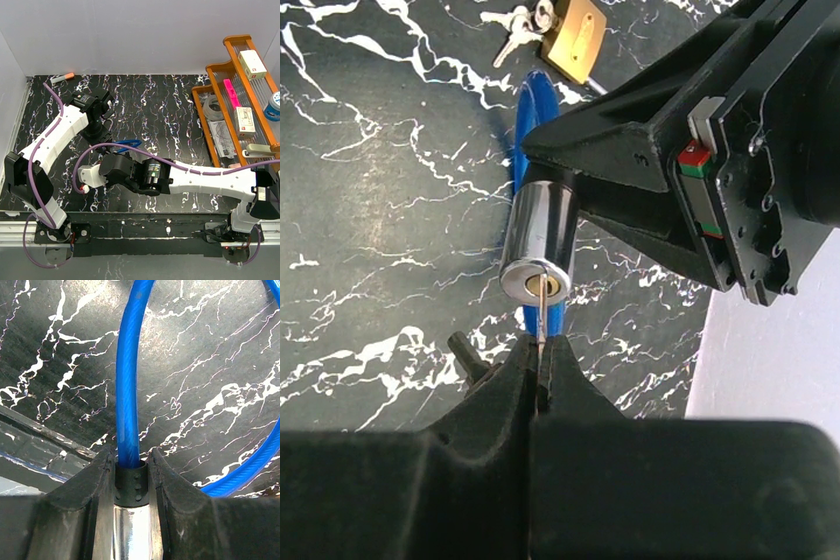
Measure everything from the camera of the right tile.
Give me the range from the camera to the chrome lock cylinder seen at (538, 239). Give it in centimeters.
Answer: 16.8 centimeters
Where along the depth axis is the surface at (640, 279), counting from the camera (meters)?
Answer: 0.585 meters
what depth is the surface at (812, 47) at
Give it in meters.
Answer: 0.130 meters
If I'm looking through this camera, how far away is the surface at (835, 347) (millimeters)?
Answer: 650 millimeters
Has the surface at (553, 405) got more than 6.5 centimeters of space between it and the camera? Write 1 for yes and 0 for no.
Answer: 1
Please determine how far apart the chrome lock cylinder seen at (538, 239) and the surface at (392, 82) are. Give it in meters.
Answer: 0.201 meters
